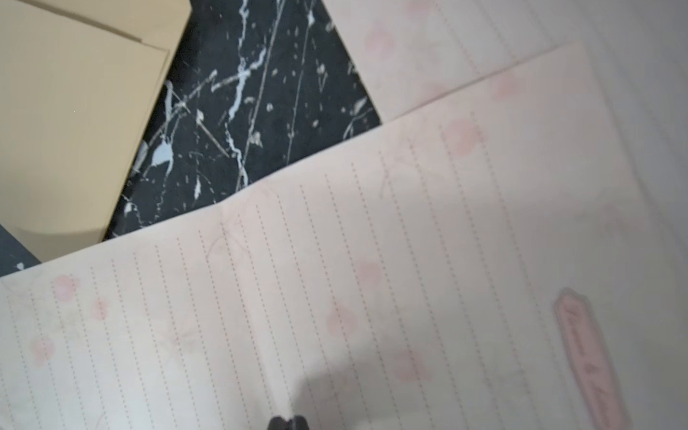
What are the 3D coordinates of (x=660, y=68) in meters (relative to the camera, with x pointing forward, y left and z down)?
(0.092, -0.072, -0.031)

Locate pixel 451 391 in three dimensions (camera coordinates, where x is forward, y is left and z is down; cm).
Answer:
(9.2, -2.9, 4.6)

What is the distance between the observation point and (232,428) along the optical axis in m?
0.095

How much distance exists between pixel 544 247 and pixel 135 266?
127 millimetres

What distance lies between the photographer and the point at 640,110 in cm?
9.2

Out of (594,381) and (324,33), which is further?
(324,33)

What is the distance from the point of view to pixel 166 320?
0.102 metres

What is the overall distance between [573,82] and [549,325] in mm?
57

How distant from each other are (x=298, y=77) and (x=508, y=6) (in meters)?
0.059

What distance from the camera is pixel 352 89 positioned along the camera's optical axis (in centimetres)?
10.6

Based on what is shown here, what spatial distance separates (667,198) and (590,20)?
44 millimetres

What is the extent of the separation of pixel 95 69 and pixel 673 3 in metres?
0.176

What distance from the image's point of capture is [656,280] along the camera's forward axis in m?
0.088

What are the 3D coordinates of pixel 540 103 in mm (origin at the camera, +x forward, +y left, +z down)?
(95, -49, -26)

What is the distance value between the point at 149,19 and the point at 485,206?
13.0cm

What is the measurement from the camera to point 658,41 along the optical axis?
0.305 feet

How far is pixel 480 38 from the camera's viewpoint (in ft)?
0.327

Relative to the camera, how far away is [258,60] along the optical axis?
0.112 metres

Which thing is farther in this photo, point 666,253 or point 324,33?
point 324,33

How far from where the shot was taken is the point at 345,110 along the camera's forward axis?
0.347ft
